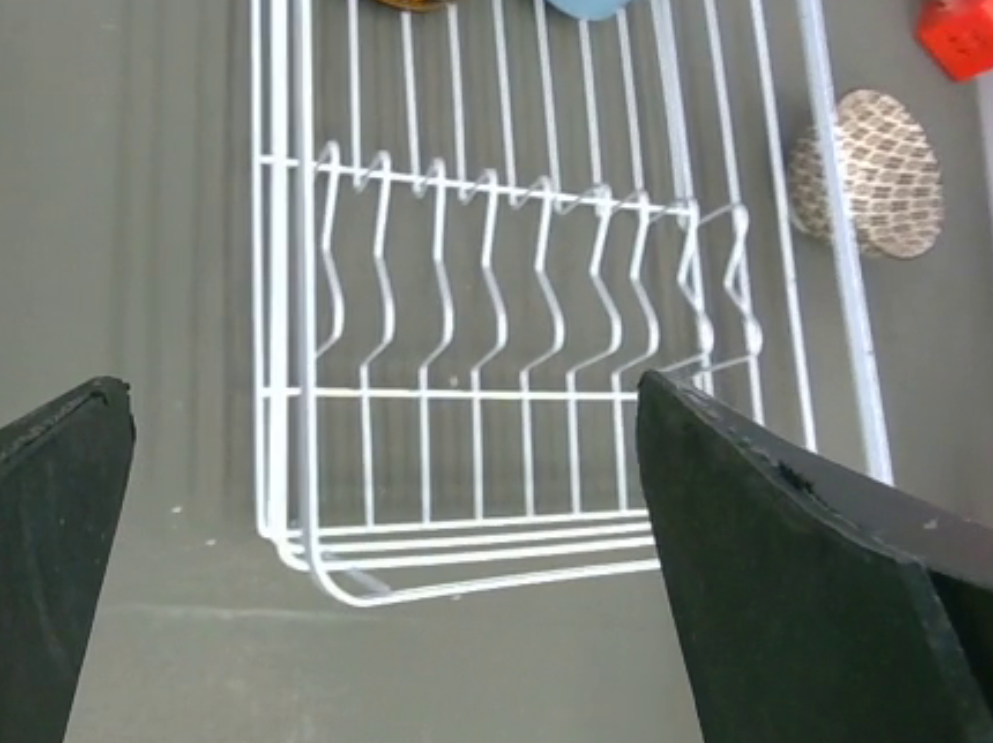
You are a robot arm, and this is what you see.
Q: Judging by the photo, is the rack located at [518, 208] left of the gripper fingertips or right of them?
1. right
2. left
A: 1
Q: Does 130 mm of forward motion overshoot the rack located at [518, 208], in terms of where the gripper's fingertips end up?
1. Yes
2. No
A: 2
